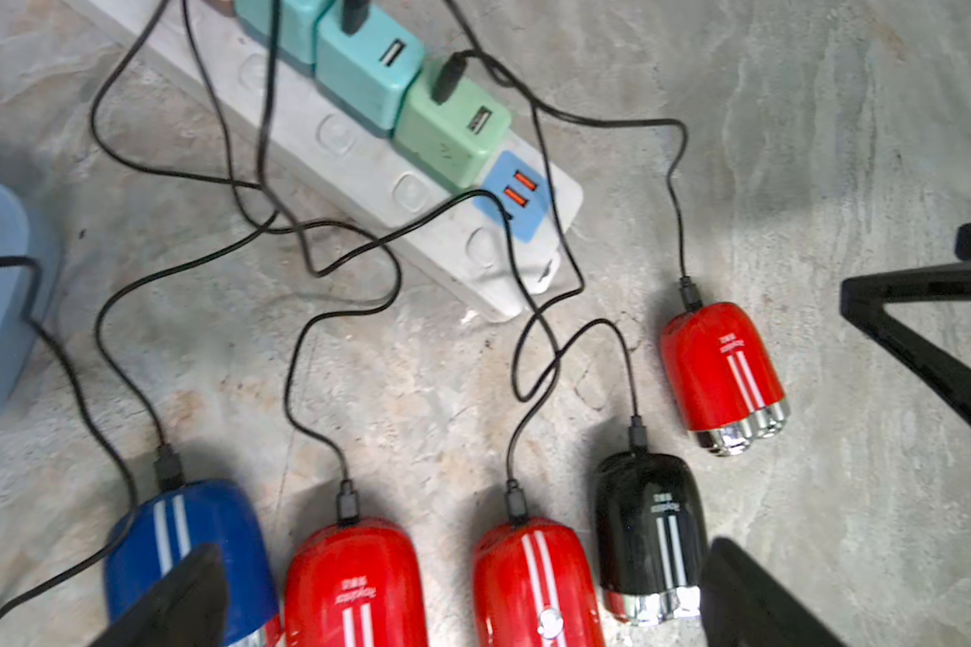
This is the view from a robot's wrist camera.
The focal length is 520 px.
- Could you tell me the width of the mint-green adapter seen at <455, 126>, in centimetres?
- 4.2 cm.
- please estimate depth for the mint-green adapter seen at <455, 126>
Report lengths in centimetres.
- 20.8 cm.
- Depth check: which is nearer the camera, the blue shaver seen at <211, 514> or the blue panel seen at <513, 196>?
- The blue shaver.
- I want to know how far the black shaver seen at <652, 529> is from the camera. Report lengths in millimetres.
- 239 mm.
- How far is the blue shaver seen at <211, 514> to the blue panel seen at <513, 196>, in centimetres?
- 18.2 cm.
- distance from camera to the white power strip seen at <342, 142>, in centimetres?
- 23.9 cm.
